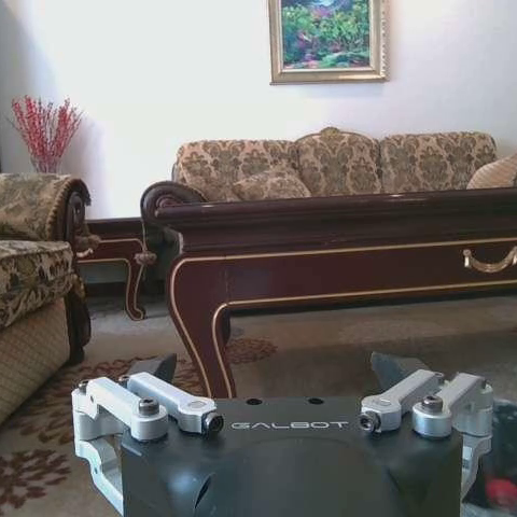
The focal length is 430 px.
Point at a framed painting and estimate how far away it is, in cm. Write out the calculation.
Location: (324, 40)
Edges: (270, 42), (385, 42)
Apparent size = 385 - 270 = 115 px
Physical size ~ 76.9 cm
Distance from the camera = focal length * physical size / apparent size = 430 * 76.9 / 115 = 287.5 cm
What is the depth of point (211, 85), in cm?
277.7
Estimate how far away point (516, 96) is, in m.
2.951
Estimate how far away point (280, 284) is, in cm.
84.7
